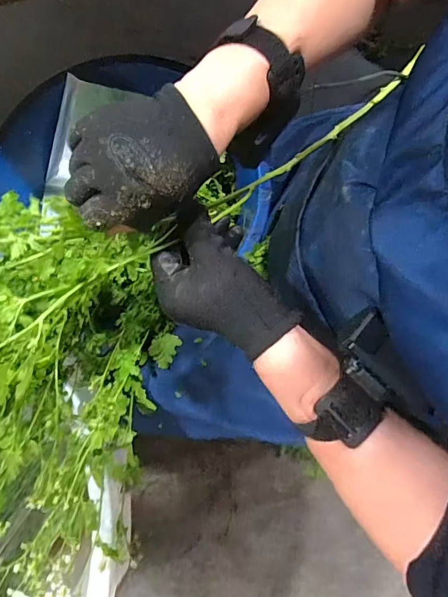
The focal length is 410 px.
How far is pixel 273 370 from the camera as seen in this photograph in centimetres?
32.5

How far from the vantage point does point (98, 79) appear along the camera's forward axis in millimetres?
664

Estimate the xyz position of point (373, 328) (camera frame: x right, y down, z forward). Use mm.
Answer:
(108, 17, 337)

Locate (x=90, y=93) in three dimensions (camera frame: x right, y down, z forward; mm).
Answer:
(-243, -373, 670)

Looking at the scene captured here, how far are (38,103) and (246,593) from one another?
114.1 cm

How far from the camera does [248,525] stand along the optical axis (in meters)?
1.100

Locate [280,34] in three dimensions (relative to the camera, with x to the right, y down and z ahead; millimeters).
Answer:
(40, -188, 269)

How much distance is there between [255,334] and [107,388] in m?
0.262

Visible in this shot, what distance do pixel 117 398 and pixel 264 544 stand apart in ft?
2.507

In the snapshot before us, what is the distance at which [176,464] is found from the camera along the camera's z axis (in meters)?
1.087

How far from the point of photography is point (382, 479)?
318mm

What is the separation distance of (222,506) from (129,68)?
0.993 metres

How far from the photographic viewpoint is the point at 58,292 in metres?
0.309

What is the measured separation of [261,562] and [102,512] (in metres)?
0.718

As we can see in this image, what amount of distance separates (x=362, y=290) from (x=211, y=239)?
123 mm

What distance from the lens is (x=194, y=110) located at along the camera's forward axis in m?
0.265

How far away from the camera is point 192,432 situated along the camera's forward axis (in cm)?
60.4

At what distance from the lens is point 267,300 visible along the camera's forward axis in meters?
0.326
